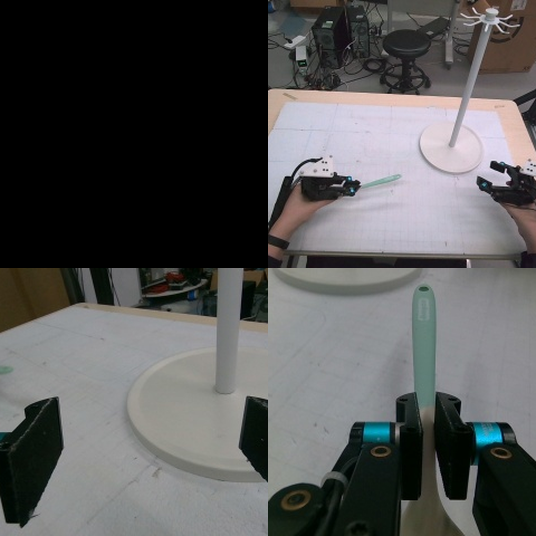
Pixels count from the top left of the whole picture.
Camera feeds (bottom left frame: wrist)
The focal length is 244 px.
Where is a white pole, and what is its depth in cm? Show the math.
Pixel: (227, 330)
Edges: (217, 330), (238, 331)
Apparent span = sqrt((238 - 217)^2 + (331 - 330)^2) = 21 px
Actual span: about 1.7 cm
Distance from the camera = focal length * actual span / apparent span = 244 * 1.7 / 21 = 19.8 cm
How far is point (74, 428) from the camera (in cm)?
26.2
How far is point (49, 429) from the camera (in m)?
0.09
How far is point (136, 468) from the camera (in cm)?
20.4
